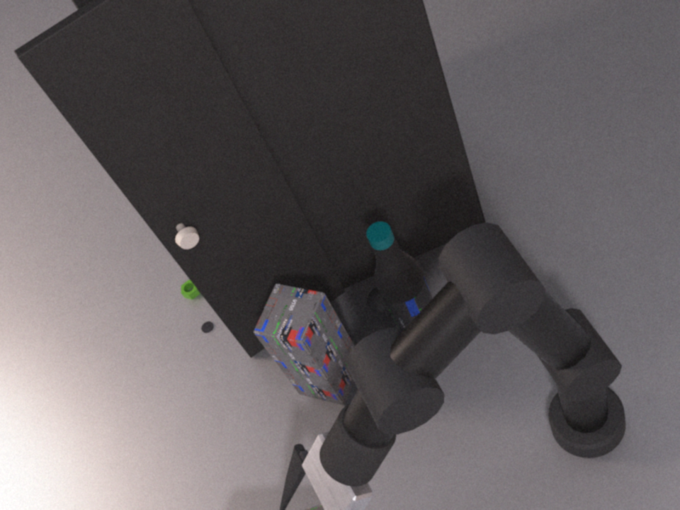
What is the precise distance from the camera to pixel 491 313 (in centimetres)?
81.1

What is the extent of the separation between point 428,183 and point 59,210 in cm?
72.3

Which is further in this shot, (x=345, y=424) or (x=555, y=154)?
(x=555, y=154)

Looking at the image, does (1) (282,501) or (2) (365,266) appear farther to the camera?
(2) (365,266)

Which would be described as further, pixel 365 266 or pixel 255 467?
pixel 365 266

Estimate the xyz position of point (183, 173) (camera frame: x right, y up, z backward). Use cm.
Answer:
(-17.8, 9.2, -106.7)

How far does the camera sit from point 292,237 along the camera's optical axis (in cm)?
123.2

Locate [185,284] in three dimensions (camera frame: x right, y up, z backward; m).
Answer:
(-0.238, -0.045, -1.447)

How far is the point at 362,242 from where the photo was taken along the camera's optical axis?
130.6 centimetres

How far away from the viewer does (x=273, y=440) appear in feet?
4.16

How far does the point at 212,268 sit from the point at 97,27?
381 mm

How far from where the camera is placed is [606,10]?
60.30 inches

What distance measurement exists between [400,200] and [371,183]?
0.06 m

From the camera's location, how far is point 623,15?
59.63 inches

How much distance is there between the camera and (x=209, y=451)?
4.219ft

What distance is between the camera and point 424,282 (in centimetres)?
120.3

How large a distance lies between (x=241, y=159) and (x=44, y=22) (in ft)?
3.56

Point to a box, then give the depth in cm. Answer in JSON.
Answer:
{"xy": [307, 342], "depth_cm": 113.6}
